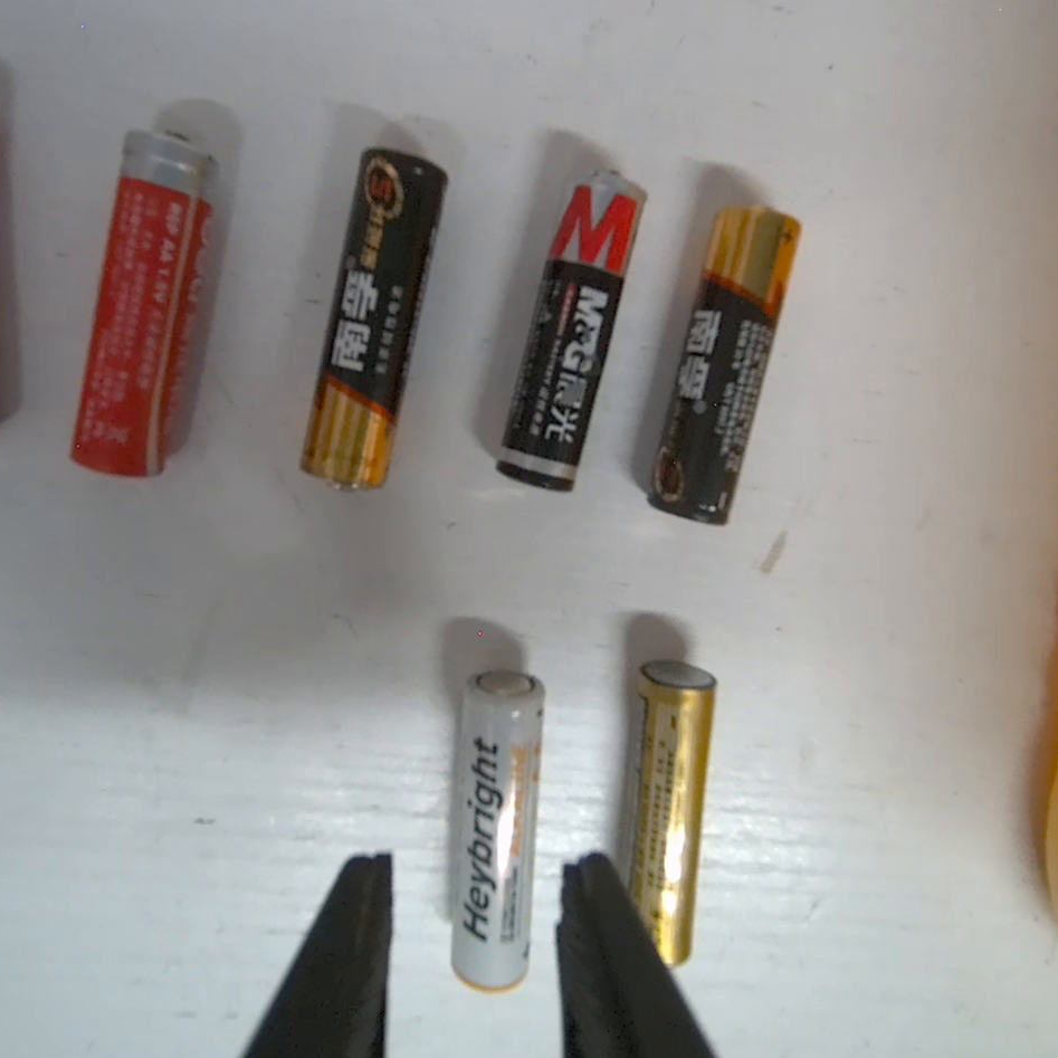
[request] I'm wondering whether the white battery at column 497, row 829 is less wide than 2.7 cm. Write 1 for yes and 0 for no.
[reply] 1
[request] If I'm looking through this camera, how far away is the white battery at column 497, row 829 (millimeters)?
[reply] 125 mm
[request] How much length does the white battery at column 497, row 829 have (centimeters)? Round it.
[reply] 5 cm
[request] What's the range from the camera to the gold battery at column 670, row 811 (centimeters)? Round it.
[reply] 13 cm
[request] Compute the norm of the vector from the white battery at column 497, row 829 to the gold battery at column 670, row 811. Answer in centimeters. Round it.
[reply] 3 cm
